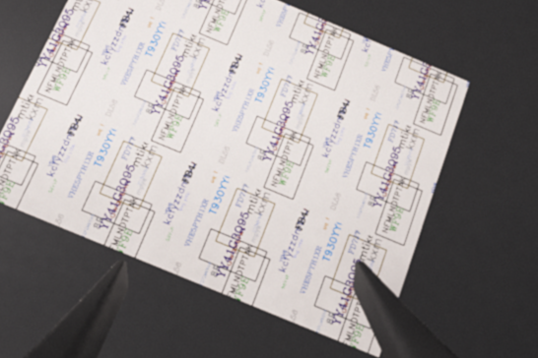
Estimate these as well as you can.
Q: By how much should the gripper move forward to bring its tips level with pixel (302,219)? In metres, please. Round it. Answer in JSON.
A: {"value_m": 0.13}
Q: Aligning with the sheet of paper near (227,138). Lateral correction? Vertical correction? In metres, please. Round it. Answer in JSON. Use signs: + is left and up.
A: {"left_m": 0.01, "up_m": 0.01}
Q: Robot, how far forward along the gripper's pointing direction is the sheet of paper near (227,138) from your fingertips? In metres, please. Round it. Answer in JSON.
A: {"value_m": 0.15}
Q: Does the hand's line of travel pass pixel (302,219) at a distance of 0.029 m or less? Answer in JSON.
A: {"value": false}
Q: Sighting down the gripper, is pixel (228,190) within 0.011 m of that line? Answer in JSON.
A: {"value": false}
